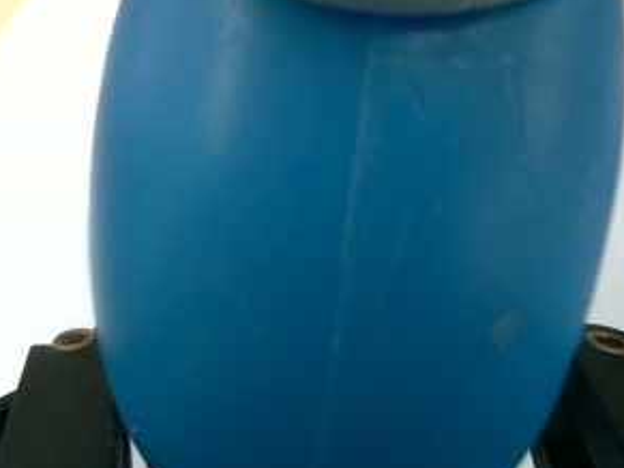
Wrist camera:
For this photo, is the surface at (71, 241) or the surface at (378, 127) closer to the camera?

The surface at (378, 127).

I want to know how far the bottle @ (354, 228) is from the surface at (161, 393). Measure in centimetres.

3 centimetres.

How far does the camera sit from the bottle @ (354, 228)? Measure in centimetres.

5 centimetres.

